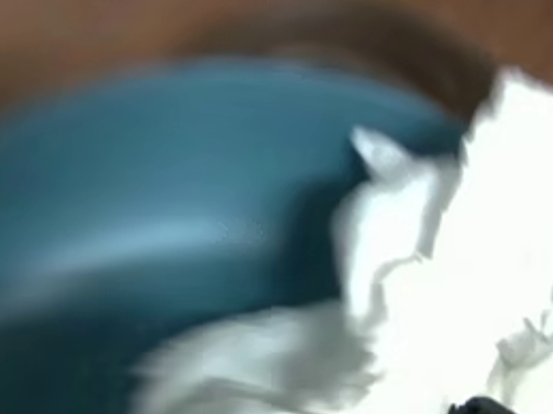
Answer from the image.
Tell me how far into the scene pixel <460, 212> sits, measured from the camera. 5.7 inches
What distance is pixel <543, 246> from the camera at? 5.7 inches
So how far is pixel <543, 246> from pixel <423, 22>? 4.9 inches
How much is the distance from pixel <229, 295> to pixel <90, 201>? 1.8 inches
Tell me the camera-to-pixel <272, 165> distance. 7.1 inches
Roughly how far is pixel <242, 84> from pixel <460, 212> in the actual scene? 2.4 inches
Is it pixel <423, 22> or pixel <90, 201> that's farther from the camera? pixel <423, 22>
